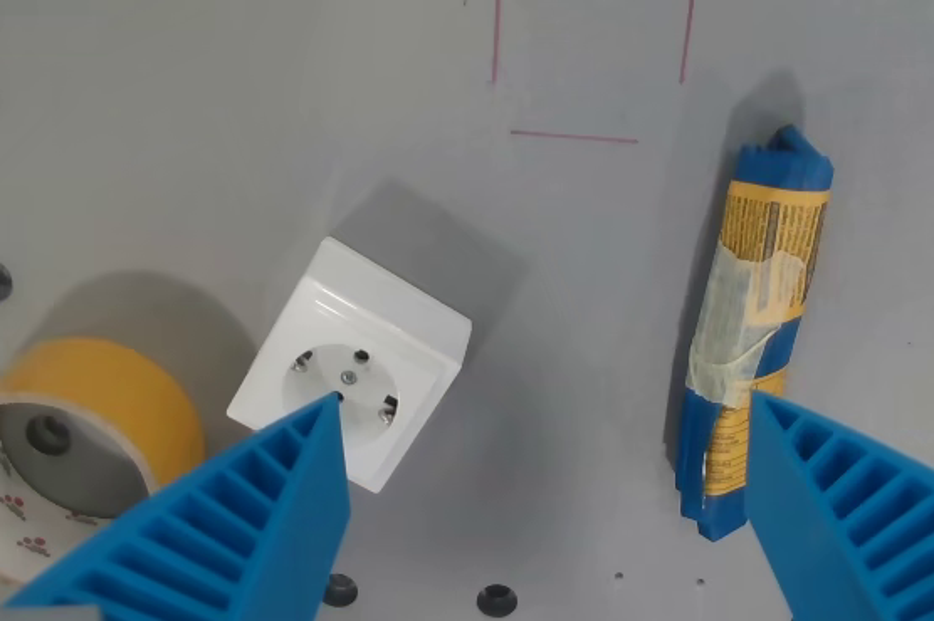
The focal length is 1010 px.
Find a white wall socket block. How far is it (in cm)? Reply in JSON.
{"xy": [350, 361], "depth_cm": 36.1}
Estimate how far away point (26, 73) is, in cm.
35.0
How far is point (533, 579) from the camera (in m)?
0.446
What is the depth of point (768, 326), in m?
0.360
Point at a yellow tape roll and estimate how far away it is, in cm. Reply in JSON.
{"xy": [93, 420], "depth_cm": 35.4}
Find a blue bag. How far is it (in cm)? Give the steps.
Position in the image: (756, 318)
Opposite edges: (691, 519), (791, 124)
Apparent size = sqrt((791 - 691)^2 + (519 - 124)^2) = 407 px
True size ≈ 15.1 cm
Distance from the camera = focal length * true size / apparent size = 1010 * 15.1 / 407 = 37.5 cm
